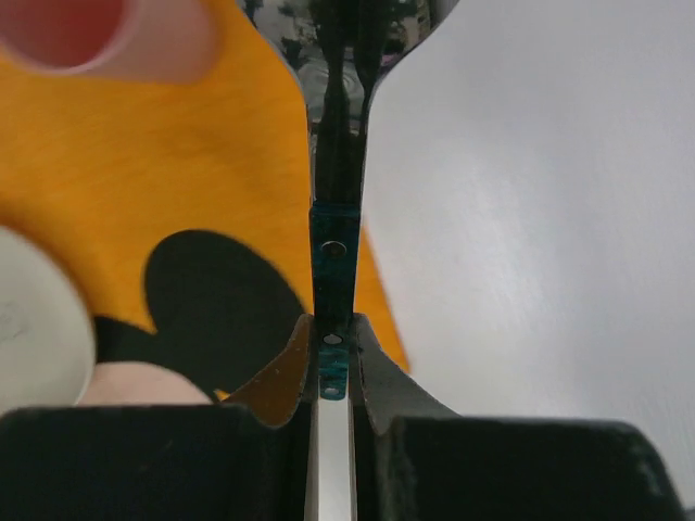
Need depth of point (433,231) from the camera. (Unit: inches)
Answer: 13.0 inches
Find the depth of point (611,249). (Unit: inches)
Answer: 12.7 inches
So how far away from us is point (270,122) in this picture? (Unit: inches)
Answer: 12.4 inches
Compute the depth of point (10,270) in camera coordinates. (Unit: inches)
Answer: 14.0 inches
